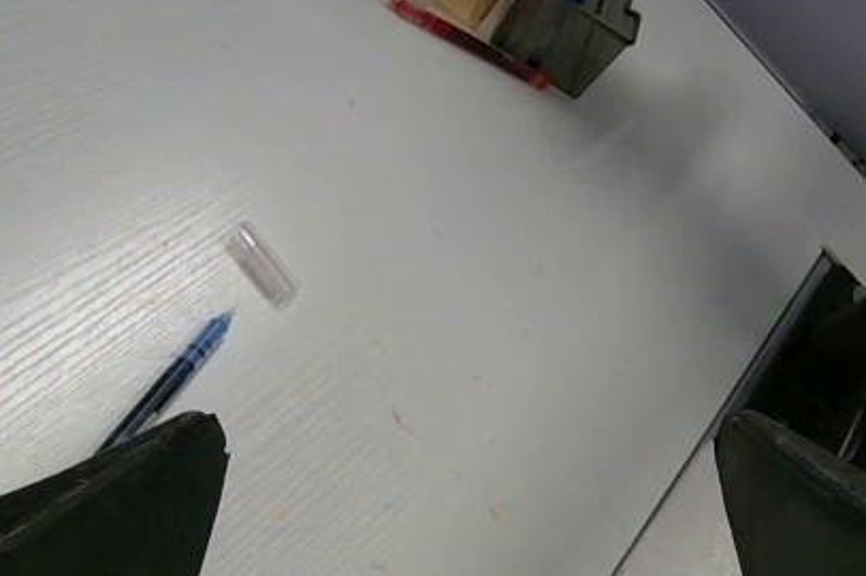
Leave the leftmost of the two items and take the other. Which one gets taken, the blue pen located at (x=207, y=340) or the red pen located at (x=406, y=9)?
[a] the red pen
[b] the blue pen

a

With a gradient filter shading the upper part of the frame, which of the blue pen located at (x=207, y=340) or the red pen located at (x=406, y=9) receives heavier shading?
[a] the red pen
[b] the blue pen

a

If this shot were printed on clear film and looked at from the back, would the red pen located at (x=406, y=9) appear on the left or right of the blue pen located at (x=207, y=340)?
[a] left
[b] right

a

